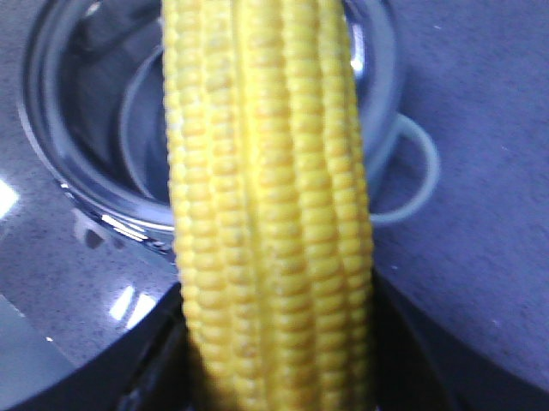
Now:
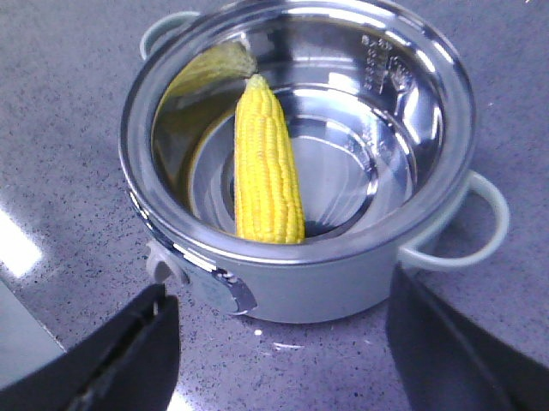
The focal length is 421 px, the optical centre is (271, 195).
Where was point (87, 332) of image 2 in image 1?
[35, 293]
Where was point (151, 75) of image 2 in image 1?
[56, 19]
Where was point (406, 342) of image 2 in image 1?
on the gripper
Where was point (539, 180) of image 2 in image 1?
[489, 110]
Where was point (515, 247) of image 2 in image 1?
[460, 182]
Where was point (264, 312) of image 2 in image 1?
hidden
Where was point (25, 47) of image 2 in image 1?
out of view
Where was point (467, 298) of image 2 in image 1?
[411, 236]
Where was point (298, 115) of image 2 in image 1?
hidden
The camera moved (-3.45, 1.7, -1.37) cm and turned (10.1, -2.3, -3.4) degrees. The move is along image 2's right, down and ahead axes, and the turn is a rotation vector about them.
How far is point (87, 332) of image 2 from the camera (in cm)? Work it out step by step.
Same point in image 1: (35, 293)
Lens distortion: small
Corrected for the turn = (35, 293) rotated by (-10.1, 2.3, 3.4) degrees = (37, 358)
Parallax in x = 37 - 87 = -50 px
Pixels from centre = 37 - 271 = -234 px
Depth = (focal length · move right - pixels from centre · move ahead) / parallax = (421 · (-3.45) - (-234) · (-1.37)) / (-50) = (-1452.45 - 320.58) / (-50) = -1773.03 / (-50) = 35.5 cm
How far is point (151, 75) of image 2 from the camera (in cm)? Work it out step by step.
Same point in image 1: (56, 19)
Lens distortion: small
Corrected for the turn = (56, 19) rotated by (-10.1, 2.3, 3.4) degrees = (96, 93)
Parallax in x = 96 - 151 = -55 px
Pixels from centre = 96 - 271 = -175 px
Depth = (focal length · move right - pixels from centre · move ahead) / parallax = (421 · (-3.45) - (-175) · (-1.37)) / (-55) = (-1452.45 - 239.75) / (-55) = -1692.2 / (-55) = 30.8 cm
